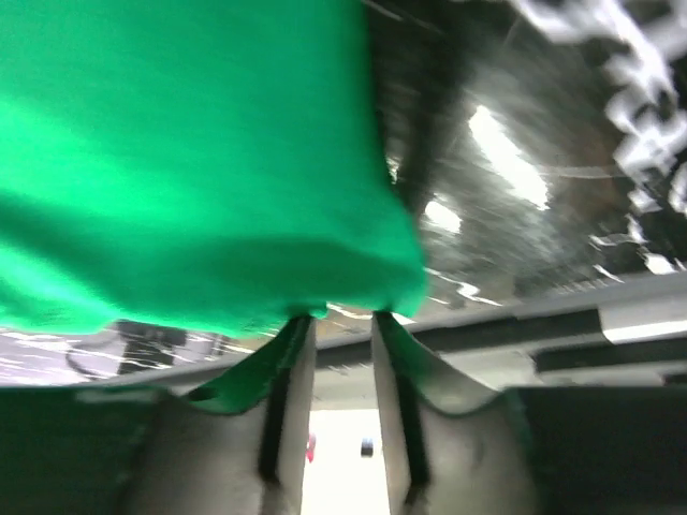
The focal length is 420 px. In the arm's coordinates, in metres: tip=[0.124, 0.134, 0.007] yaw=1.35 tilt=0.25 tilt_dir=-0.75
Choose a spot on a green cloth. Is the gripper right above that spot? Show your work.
Green cloth: at (194, 182)
Where the gripper would land: (344, 307)
Gap right in the picture ~ -0.030 m
Gap up in the picture ~ 0.071 m
Picture right, in the arm's axes = (cos(yaw), sin(yaw)) = (cos(1.35), sin(1.35)) = (0.219, 0.976)
Picture up, in the arm's axes = (-sin(yaw), cos(yaw)) = (-0.976, 0.219)
Move = gap right * picture right + gap up * picture up = -0.030 * (0.219, 0.976) + 0.071 * (-0.976, 0.219) = (-0.076, -0.014) m
Goal = tip + move = (0.124, 0.134) + (-0.076, -0.014) = (0.048, 0.120) m
Distance to move = sqrt((-0.076)**2 + (-0.014)**2) = 0.077 m
Lined up (within 0.02 m)? 0.077 >= 0.02, so no
